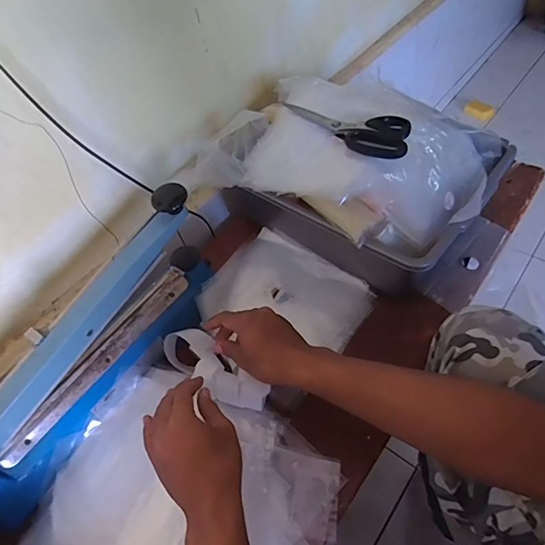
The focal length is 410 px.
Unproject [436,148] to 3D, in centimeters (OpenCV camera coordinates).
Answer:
(23.0, -17.5, 58.0)

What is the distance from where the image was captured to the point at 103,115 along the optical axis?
1.964ft

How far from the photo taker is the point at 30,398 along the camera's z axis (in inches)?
18.42

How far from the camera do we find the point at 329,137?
1.938ft

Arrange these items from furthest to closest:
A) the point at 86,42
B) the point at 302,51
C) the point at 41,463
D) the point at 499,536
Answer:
the point at 302,51 → the point at 86,42 → the point at 41,463 → the point at 499,536

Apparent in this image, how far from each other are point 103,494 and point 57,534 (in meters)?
0.06

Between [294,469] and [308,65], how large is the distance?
77.2 cm

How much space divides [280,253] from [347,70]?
0.56 meters

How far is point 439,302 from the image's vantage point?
24.37 inches

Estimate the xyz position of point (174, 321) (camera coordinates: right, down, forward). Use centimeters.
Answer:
(-13.9, 7.0, 58.9)

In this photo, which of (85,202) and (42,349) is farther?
(85,202)

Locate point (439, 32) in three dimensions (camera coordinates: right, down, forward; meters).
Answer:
(0.477, -0.684, 1.178)

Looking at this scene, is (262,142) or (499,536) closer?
(499,536)

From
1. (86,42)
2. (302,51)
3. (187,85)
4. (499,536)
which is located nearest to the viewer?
(499,536)

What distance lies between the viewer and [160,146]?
0.69 metres

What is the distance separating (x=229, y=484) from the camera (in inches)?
15.11

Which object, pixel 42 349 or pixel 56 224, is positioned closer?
pixel 42 349

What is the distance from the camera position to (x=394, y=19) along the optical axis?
1.07 metres

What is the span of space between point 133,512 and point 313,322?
12.92 inches

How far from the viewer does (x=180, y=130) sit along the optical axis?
2.317 feet

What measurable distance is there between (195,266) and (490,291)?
71.3cm

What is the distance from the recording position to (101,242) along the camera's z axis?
0.66m

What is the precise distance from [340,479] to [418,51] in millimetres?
1152
